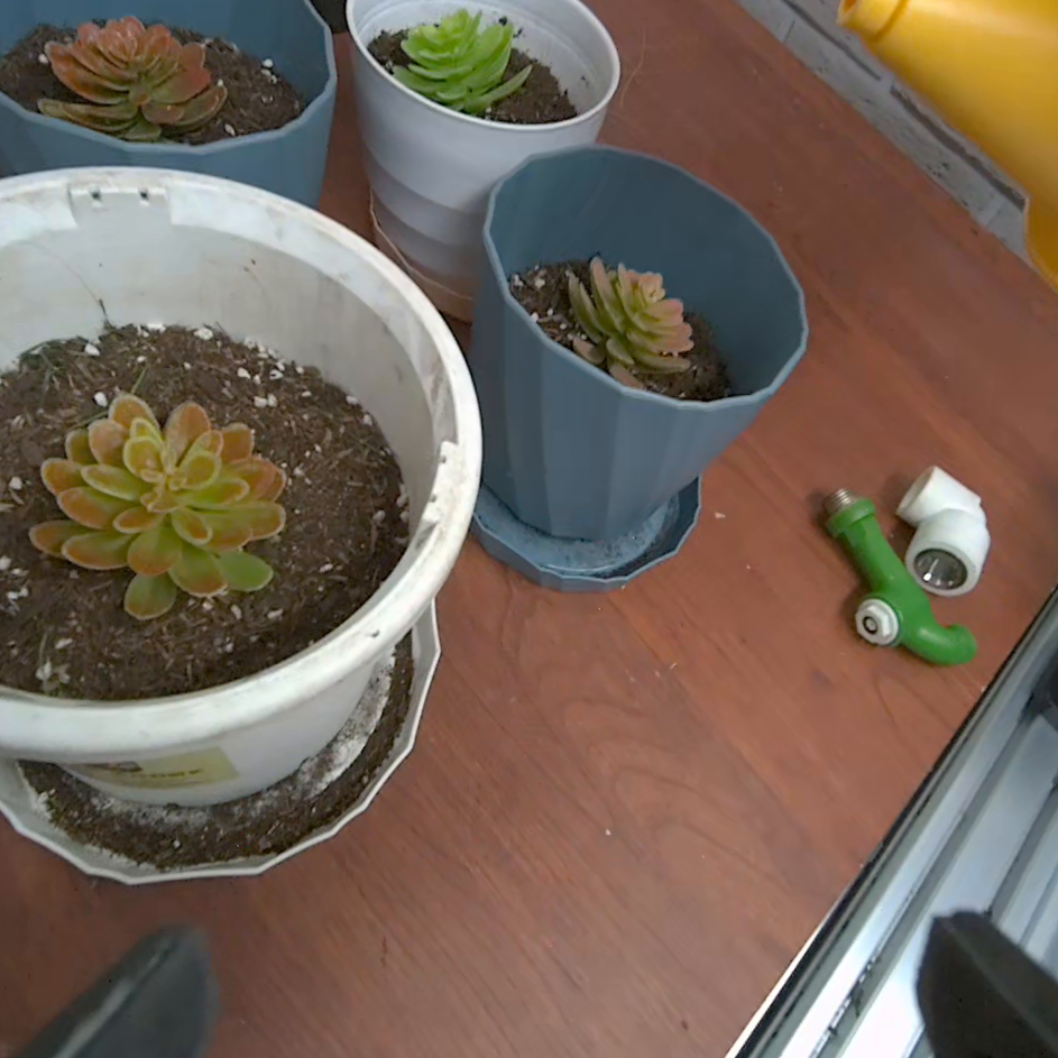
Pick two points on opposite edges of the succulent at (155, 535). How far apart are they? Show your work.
Actual size ~ 5.8 cm
Opposite edges: (142, 618), (176, 408)
Apparent size = sqrt((176 - 142)**2 + (618 - 408)**2) = 213 px
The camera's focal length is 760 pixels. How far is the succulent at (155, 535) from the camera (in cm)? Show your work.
Distance = focal length * actual size / apparent size = 760 * 5.8 / 213 = 20.7 cm
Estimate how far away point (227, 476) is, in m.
0.22
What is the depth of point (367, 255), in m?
0.24
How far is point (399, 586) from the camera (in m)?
0.18
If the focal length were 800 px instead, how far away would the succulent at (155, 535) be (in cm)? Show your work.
Distance = focal length * actual size / apparent size = 800 * 5.8 / 213 = 21.8 cm
